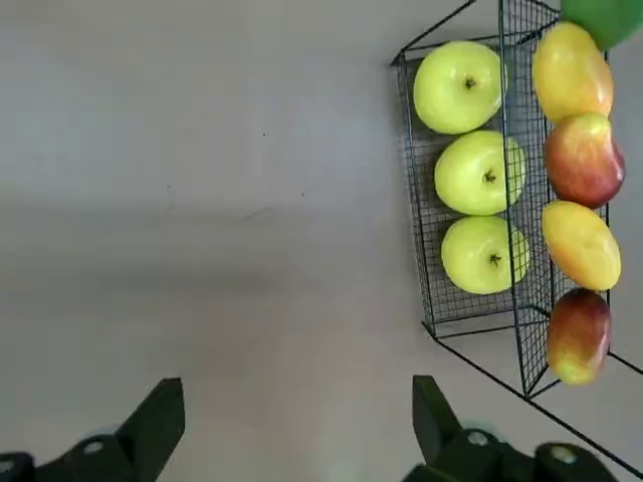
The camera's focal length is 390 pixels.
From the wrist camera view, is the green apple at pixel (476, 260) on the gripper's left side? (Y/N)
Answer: N.
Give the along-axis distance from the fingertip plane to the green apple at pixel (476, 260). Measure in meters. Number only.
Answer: 0.349
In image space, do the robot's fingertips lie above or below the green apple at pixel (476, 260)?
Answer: Below.
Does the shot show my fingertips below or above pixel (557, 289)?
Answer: Below.
